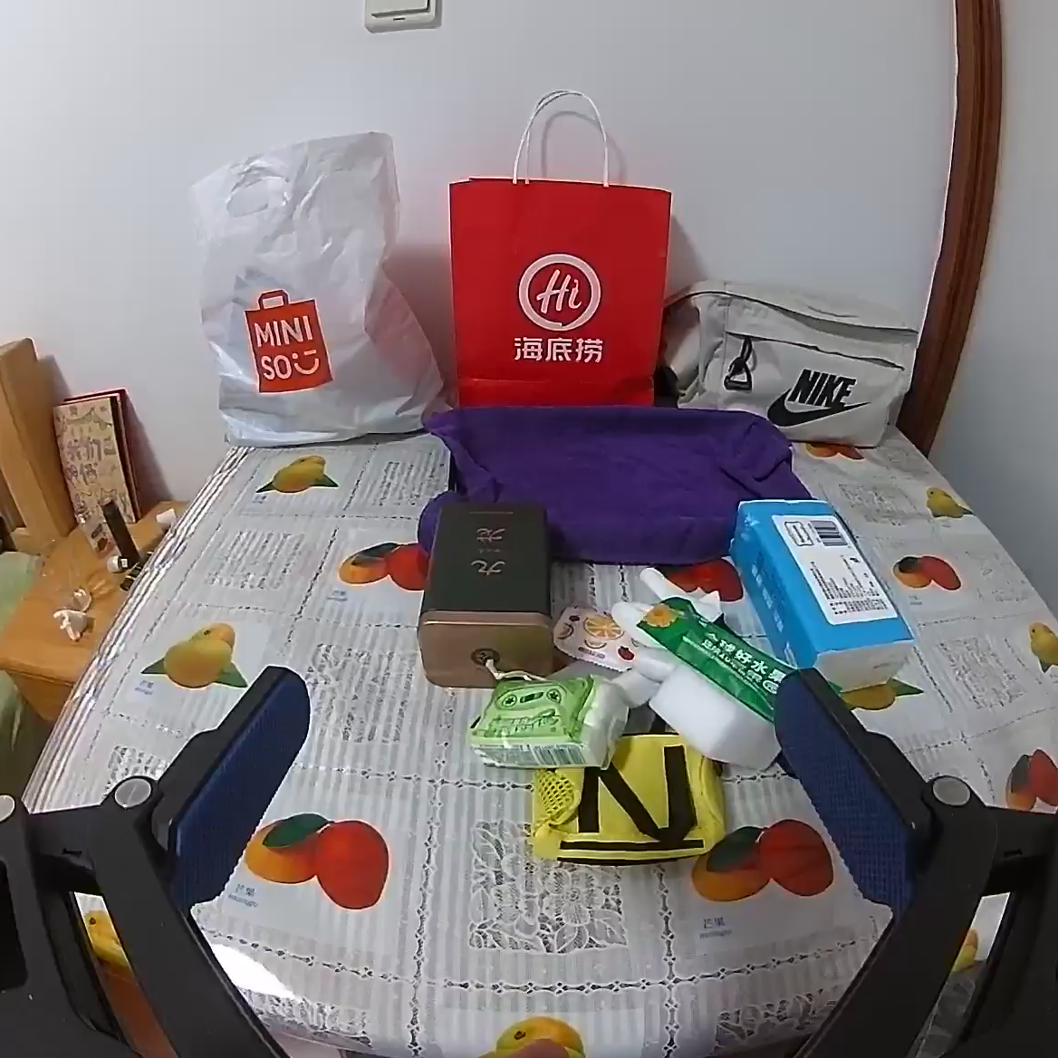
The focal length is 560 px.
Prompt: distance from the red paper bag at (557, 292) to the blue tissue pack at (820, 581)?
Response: 386 millimeters

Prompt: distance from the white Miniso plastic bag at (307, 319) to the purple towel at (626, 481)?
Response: 346 millimeters

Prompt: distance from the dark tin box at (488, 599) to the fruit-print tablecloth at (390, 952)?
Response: 212 millimeters

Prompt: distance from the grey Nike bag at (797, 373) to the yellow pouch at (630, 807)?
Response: 518 millimeters

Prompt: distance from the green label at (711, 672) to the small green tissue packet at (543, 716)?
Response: 96 millimeters

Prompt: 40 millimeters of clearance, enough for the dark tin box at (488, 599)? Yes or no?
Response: no

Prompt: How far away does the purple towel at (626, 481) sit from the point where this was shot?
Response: 540 millimeters

